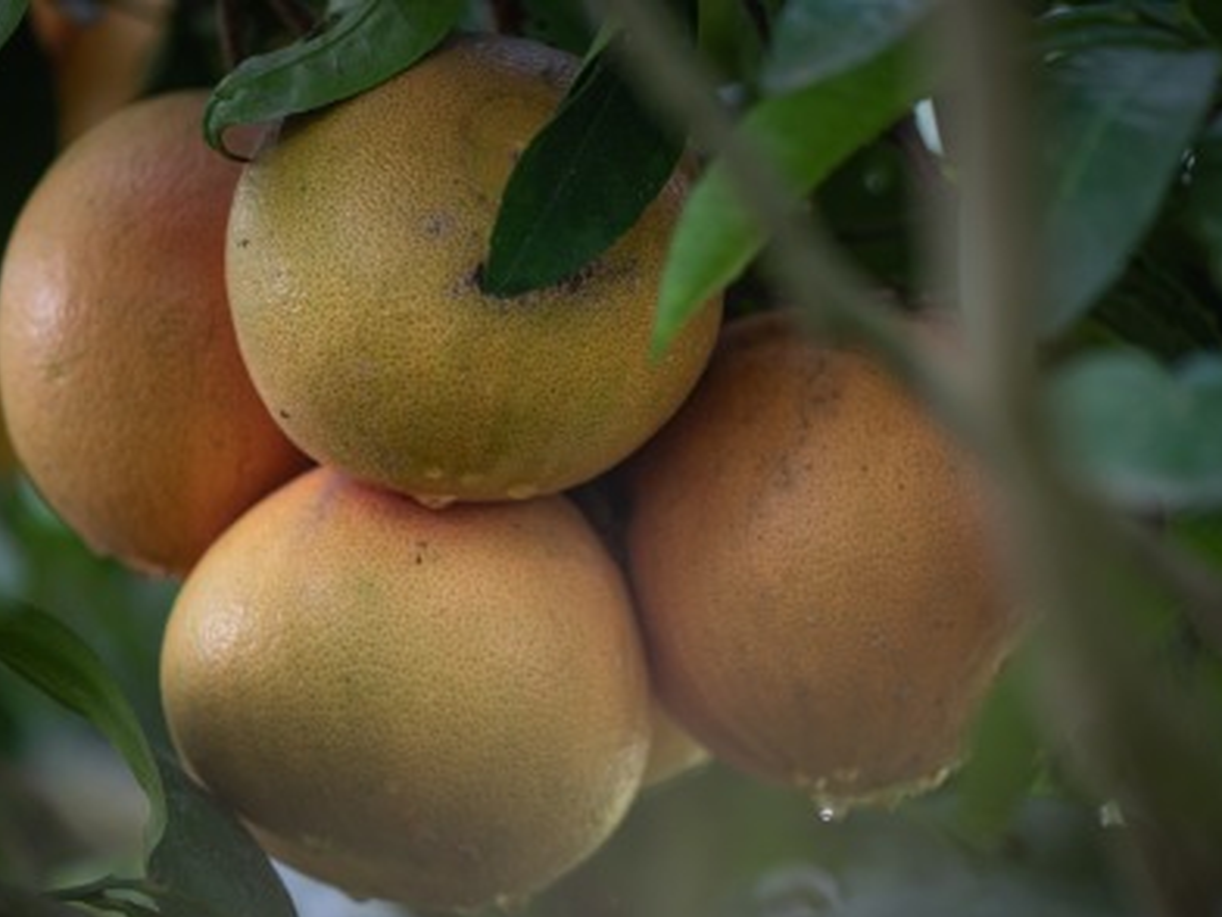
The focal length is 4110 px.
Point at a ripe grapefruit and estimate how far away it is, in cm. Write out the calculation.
Position in the image: (422, 307)
Endpoints: (291, 120), (603, 469)
Apparent span = √((603 − 291)² + (469 − 120)²) = 468 px
Actual span ≈ 10.7 cm
Depth = focal length × actual span / apparent span = 4110 × 10.7 / 468 = 94.0 cm
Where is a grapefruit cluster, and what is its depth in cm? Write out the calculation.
Position in the image: (447, 497)
Endpoints: (7, 254), (961, 750)
Apparent span = √((961 − 7)² + (750 − 254)²) = 1075 px
Actual span ≈ 25.6 cm
Depth = focal length × actual span / apparent span = 4110 × 25.6 / 1075 = 97.9 cm
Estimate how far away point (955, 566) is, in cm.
97.4
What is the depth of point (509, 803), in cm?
97.9
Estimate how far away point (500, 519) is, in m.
0.988
